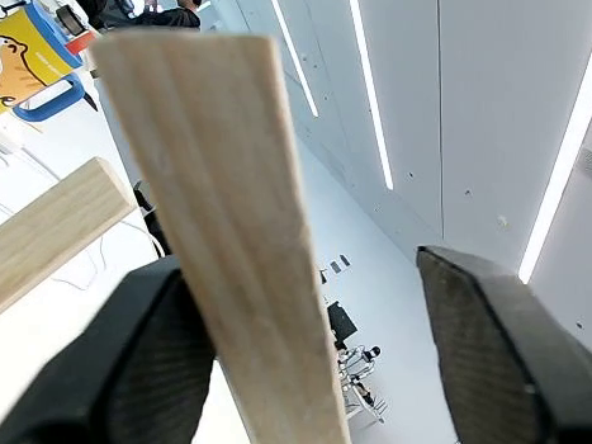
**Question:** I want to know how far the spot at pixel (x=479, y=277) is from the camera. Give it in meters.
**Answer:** 0.067 meters or so.

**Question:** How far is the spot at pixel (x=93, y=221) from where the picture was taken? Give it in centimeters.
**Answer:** Maybe 22.1 centimeters.

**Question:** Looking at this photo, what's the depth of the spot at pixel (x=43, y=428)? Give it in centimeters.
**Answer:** The camera is 4.9 centimeters from the spot at pixel (x=43, y=428).

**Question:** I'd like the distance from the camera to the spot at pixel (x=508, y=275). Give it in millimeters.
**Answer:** It's 68 millimeters away.

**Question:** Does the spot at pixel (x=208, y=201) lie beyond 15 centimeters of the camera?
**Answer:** nope

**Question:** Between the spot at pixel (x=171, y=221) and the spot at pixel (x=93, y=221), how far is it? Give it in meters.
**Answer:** Somewhere around 0.176 meters.

